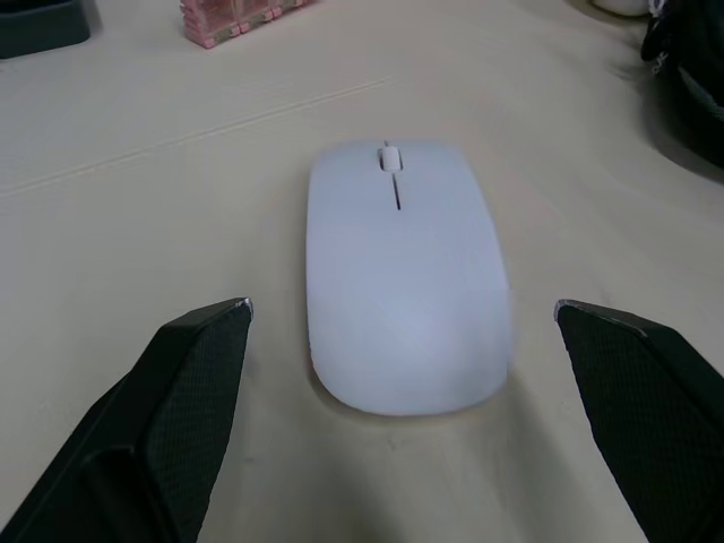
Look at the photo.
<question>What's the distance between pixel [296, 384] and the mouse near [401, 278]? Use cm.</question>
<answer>3.9 cm</answer>
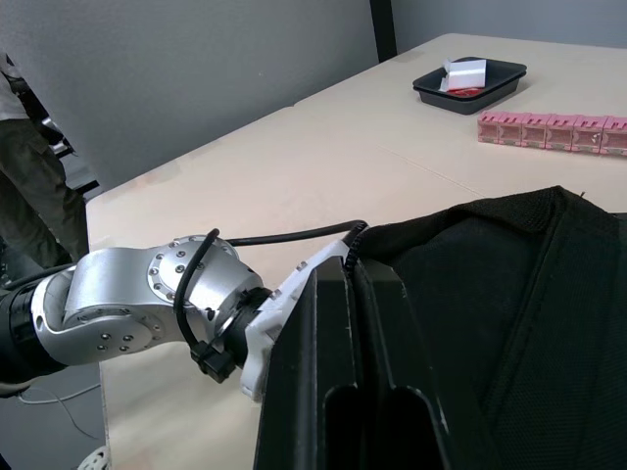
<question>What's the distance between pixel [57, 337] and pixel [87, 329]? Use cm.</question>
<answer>1.9 cm</answer>
